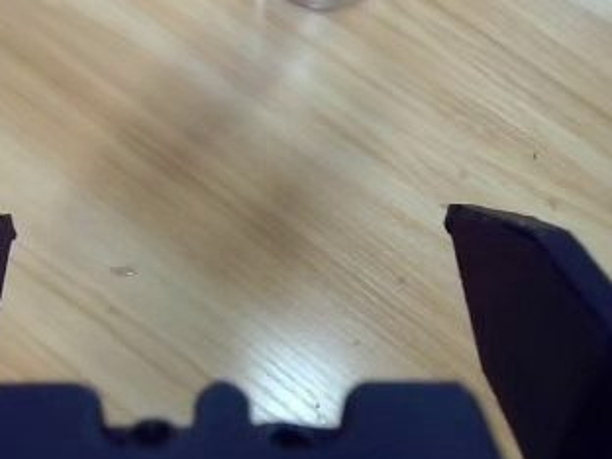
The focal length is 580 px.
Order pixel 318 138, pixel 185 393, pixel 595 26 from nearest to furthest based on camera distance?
pixel 185 393, pixel 318 138, pixel 595 26

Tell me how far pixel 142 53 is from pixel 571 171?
22.7cm

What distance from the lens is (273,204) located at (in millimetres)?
297

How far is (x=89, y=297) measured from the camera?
27.9 cm

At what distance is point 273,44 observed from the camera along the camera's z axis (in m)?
0.306

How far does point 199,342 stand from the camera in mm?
284

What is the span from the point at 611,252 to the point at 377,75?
14.6 cm

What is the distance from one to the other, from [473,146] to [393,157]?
41mm

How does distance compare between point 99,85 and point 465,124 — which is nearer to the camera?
point 99,85

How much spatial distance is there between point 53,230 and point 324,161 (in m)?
0.142

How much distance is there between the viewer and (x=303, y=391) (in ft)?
0.945

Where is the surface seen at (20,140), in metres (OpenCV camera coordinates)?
(-0.146, -0.046, 0.283)

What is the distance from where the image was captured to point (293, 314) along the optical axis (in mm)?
292

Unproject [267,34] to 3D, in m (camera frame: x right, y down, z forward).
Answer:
(-0.020, -0.101, 0.306)

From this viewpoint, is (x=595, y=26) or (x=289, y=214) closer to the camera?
(x=289, y=214)

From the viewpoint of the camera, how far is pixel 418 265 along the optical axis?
0.303 m

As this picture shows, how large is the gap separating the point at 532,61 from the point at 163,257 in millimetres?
214

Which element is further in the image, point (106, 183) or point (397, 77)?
point (397, 77)

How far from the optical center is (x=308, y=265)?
0.295m

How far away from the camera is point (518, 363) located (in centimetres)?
10.1

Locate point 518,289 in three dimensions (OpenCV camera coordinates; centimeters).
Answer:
(3.5, 1.0, 10.2)

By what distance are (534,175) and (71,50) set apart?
24.6cm

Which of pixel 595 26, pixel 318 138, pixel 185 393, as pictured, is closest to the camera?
pixel 185 393
